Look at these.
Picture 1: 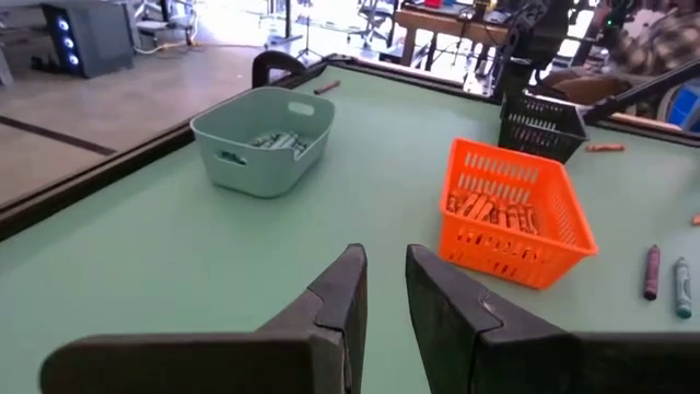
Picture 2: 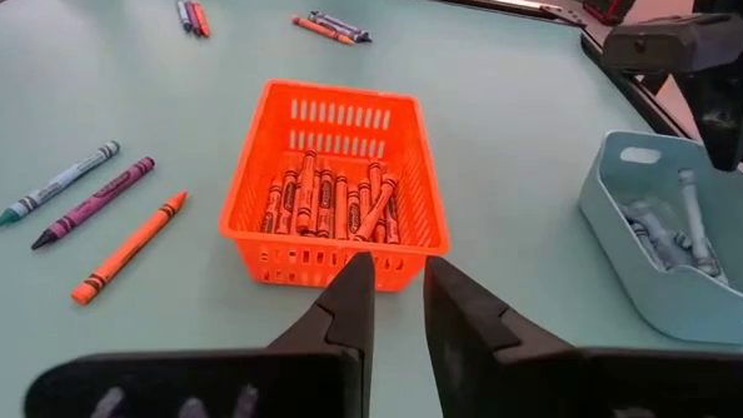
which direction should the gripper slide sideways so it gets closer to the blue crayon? left
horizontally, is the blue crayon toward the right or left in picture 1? right
